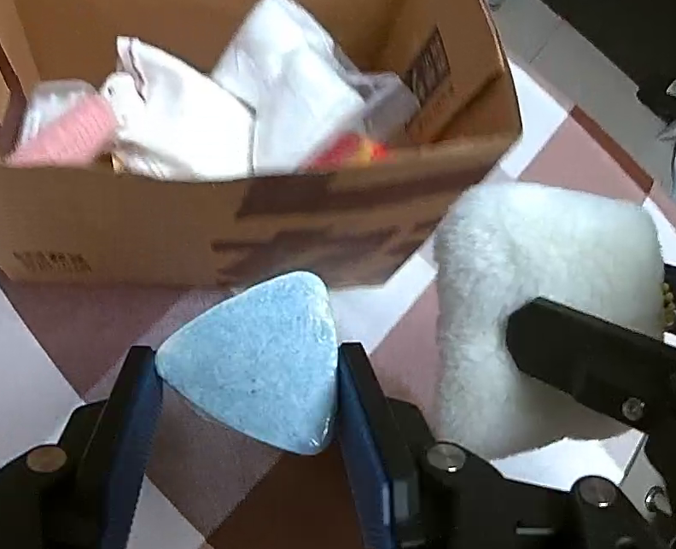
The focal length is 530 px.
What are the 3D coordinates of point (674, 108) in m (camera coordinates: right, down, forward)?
(1.232, -0.536, 1.529)

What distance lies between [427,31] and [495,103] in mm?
75

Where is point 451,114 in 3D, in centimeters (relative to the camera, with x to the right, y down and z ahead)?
(5.2, -6.9, 22.2)

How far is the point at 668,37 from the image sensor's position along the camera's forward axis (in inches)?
72.61

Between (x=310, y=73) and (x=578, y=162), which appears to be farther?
(x=578, y=162)

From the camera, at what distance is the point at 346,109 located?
0.220m

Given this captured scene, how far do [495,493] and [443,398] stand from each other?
2.19 inches

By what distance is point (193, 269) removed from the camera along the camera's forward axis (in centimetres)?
24.8

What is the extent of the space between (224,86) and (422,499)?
0.740ft

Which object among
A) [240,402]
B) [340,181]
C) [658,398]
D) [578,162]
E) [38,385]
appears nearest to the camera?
[658,398]

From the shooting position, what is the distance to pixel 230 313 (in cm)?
11.6

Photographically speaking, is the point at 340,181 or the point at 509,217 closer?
the point at 509,217

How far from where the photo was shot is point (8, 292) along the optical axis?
0.264 metres

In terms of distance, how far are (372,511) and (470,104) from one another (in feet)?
0.566

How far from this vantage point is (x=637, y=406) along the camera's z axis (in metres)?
0.091

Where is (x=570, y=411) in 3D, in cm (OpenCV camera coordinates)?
(6.2, 3.6, 12.6)

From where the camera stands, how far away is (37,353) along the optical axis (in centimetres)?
25.8

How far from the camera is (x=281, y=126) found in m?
0.227

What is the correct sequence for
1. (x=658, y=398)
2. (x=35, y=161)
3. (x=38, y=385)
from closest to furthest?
(x=658, y=398) → (x=35, y=161) → (x=38, y=385)

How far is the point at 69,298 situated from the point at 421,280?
8.39 inches

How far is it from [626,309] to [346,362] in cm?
7.3

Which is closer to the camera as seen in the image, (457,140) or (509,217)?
(509,217)

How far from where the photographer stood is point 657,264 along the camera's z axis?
0.122 m
